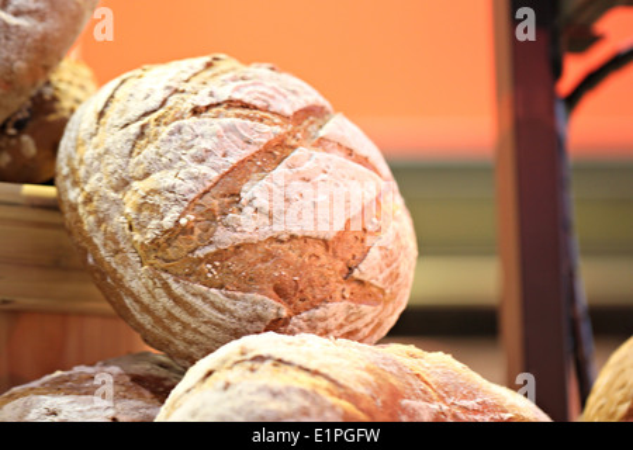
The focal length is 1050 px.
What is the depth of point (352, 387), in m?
0.639
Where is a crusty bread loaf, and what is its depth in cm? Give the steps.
Position in the image: (336, 386)
Endpoints: (182, 380), (547, 416)
Span in pixels = sqrt((547 - 182)^2 + (416 - 380)^2) = 367 px
Physical span ≈ 23.0 cm
Distance = focal length * physical span / span in pixels = 1050 * 23.0 / 367 = 65.8 cm
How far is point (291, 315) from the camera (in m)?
0.794
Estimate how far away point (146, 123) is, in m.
0.808
